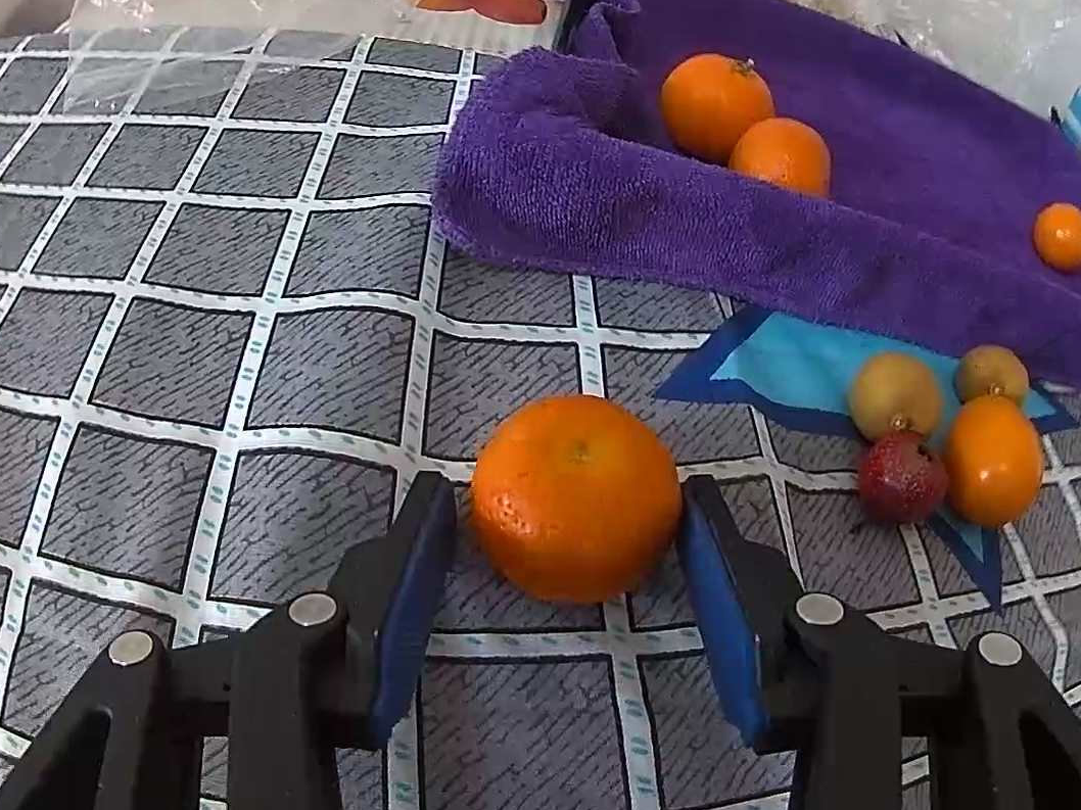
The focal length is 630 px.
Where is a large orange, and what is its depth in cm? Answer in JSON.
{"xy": [576, 498], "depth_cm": 10.2}
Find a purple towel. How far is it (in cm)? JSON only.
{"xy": [560, 167], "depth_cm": 15.4}
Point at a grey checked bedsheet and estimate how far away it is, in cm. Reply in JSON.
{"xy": [94, 379], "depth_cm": 11.9}
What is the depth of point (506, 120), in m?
0.153
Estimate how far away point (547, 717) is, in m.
0.097
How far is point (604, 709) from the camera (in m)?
0.099
